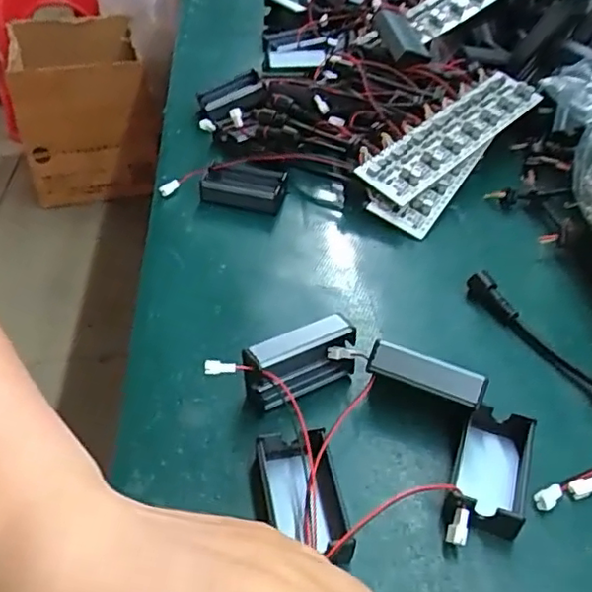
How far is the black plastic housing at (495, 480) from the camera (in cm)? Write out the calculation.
Opposite edges: (491, 407), (476, 527)
Actual span ≈ 5.1 cm
Span in the image = √((491 − 476)² + (527 − 407)²) = 121 px
Focal length ≈ 620 px
Distance from the camera = focal length × actual span ÷ span in the image = 620 × 5.1 ÷ 121 = 26.1 cm
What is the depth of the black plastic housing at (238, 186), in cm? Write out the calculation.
Opposite edges: (201, 178), (285, 195)
Actual span ≈ 5.7 cm
Span in the image = √((285 − 201)² + (195 − 178)²) = 86 px
Distance from the camera = focal length × actual span ÷ span in the image = 620 × 5.7 ÷ 86 = 41.1 cm
